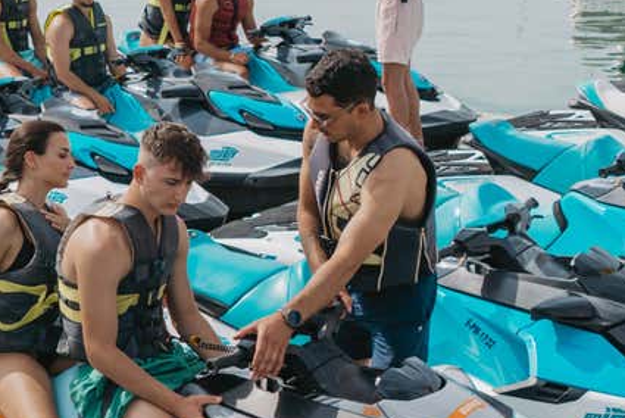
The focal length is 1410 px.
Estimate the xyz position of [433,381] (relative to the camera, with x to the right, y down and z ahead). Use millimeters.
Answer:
(343, 493, 4055)

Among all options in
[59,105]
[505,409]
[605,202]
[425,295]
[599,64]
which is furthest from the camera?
[599,64]

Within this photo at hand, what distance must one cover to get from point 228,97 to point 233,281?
12.5 feet

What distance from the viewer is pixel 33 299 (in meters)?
4.44

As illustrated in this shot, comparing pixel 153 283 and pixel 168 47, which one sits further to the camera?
pixel 168 47

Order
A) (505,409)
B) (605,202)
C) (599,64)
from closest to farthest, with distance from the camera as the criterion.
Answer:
(505,409) < (605,202) < (599,64)

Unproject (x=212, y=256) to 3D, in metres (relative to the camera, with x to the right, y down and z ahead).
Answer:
(-0.44, 0.21, 6.22)

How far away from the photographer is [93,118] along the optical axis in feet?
28.6

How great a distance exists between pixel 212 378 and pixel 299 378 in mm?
277

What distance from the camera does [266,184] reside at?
926cm

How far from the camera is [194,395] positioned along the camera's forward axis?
411 centimetres

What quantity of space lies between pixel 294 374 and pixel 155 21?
8516mm

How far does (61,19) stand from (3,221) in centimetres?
507

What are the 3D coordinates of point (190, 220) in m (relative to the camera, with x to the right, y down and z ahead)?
(-0.64, 0.06, 7.43)

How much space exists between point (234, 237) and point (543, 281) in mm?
2178

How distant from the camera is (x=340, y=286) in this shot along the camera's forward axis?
14.8 ft

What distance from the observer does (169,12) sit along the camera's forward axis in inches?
453

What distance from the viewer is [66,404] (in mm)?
4286

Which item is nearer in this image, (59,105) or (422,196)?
(422,196)

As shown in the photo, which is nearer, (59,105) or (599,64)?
(59,105)

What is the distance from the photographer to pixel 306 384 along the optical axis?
409cm

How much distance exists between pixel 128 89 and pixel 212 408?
6085 mm

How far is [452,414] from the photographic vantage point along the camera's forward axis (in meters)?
3.92
